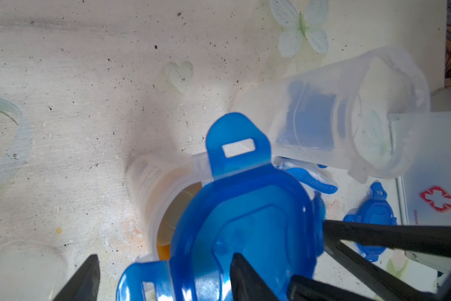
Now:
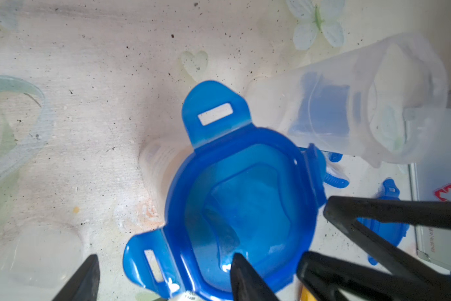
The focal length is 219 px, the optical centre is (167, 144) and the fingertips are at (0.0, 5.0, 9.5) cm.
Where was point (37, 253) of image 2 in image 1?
[18, 278]
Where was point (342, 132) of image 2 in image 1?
[328, 147]
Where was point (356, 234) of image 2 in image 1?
[340, 255]
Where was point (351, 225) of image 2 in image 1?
[336, 247]
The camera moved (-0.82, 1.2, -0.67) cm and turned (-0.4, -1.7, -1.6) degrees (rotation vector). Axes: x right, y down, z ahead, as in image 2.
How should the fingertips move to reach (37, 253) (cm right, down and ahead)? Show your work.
Same point in image 1: (18, 278)
Lens distortion: small
With the camera's turn undone = (18, 278) rotated by (0.4, 1.7, 1.6) degrees = (24, 269)
Disparity in y = 269 - 253 = 16 px
Pixels from centre = 269 - 144 = 125 px
Depth = (focal length × move down - pixels from centre × move ahead) / disparity = (219 × 1.2 - 125 × (-0.67)) / 16 = (262.8 - (-83.75)) / 16 = 346.55 / 16 = 21.7 cm
Right of the camera ≈ -12.9 cm
Down from the camera ≈ 10.1 cm
From the fingertips = (right, down, depth) - fingertips = (-12.9, 10.1, 21.7) - (0.0, 5.0, 9.5) = (-12.9, 5.1, 12.2) cm
Between the fingers? no
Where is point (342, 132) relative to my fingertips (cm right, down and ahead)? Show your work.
Same point in image 1: (328, 147)
Lens distortion: small
With the camera's turn undone = (328, 147) rotated by (0.4, 1.7, 1.6) degrees = (338, 150)
Disparity in y = 150 - 132 = 18 px
Pixels from centre = 150 - 144 = 6 px
Depth = (focal length × move down - pixels from centre × move ahead) / disparity = (219 × 1.2 - 6 × (-0.67)) / 18 = (262.8 - (-4.02)) / 18 = 266.82 / 18 = 14.8 cm
Right of the camera = (x - centre x) × depth / focal length = (342 - 167) × 14.8 / 219 = 11.8 cm
Down from the camera = (y - centre y) × depth / focal length = (132 - 144) × 14.8 / 219 = -0.8 cm
From the fingertips = (right, down, depth) - fingertips = (11.8, -0.8, 14.8) - (0.0, 5.0, 9.5) = (11.8, -5.8, 5.3) cm
Between the fingers? no
